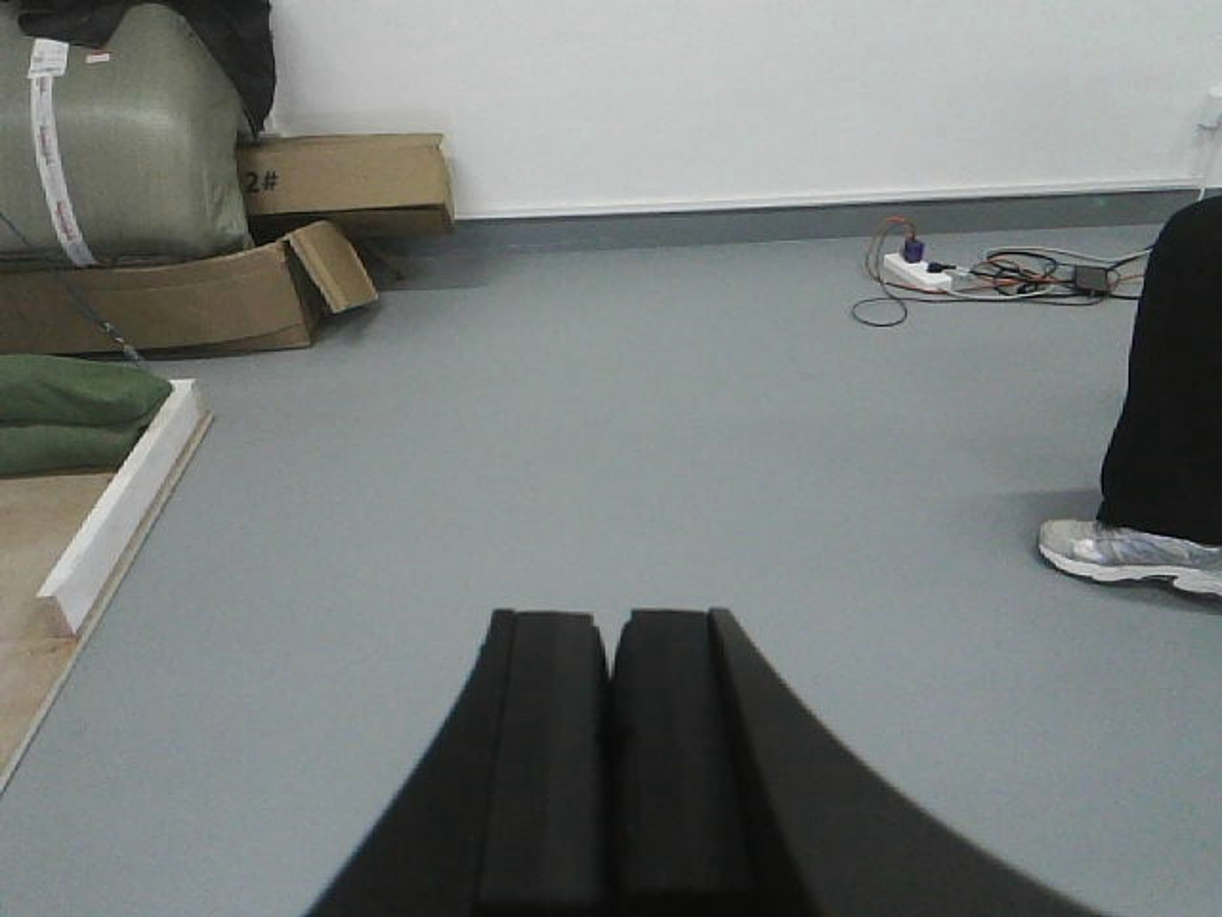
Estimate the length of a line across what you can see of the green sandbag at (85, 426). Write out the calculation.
Actual size ~ 19.4 cm
Edge pixels: (85, 362), (85, 467)
Size in the image = 467 - 362 = 105 px
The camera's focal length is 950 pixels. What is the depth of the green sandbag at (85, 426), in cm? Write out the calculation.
Distance = focal length * actual size / size in the image = 950 * 19.4 / 105 = 175.5 cm
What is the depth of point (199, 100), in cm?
210.4
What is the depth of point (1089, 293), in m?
2.397
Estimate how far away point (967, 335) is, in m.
2.228
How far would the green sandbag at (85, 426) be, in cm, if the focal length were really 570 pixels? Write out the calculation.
Distance = focal length * actual size / size in the image = 570 * 19.4 / 105 = 105.3 cm
